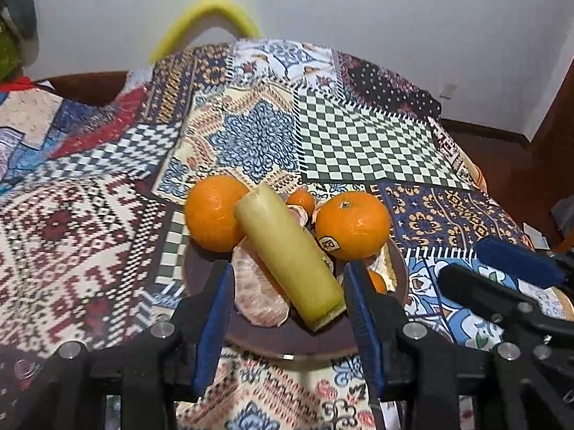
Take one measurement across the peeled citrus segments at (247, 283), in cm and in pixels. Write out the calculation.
Physical size ≈ 6.0 cm
Opposite edges: (231, 259), (277, 326)
Size in the image = √((277 − 231)² + (326 − 259)²) = 81 px
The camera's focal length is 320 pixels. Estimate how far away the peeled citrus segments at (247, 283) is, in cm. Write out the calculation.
Depth = focal length × physical size / size in the image = 320 × 6.0 / 81 = 23.7 cm
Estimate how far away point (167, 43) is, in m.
1.216
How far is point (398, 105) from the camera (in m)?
0.576
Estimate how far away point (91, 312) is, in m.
0.196
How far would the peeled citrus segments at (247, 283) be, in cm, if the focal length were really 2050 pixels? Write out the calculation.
Depth = focal length × physical size / size in the image = 2050 × 6.0 / 81 = 151.9 cm
